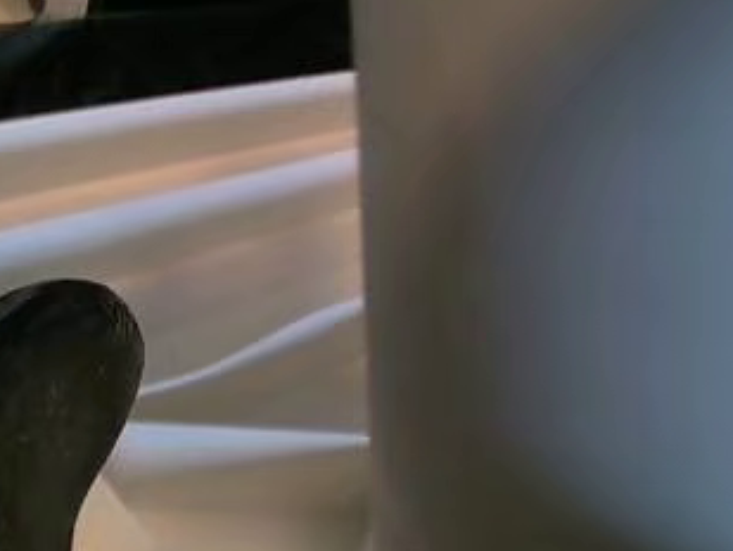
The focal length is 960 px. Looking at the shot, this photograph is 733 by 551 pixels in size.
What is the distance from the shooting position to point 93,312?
0.303ft

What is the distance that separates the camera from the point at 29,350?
8.1cm

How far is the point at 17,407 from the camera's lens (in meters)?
0.076

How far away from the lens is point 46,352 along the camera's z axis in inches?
3.26

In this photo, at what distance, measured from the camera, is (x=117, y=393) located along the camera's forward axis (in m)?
0.095

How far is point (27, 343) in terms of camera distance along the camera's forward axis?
0.082 m
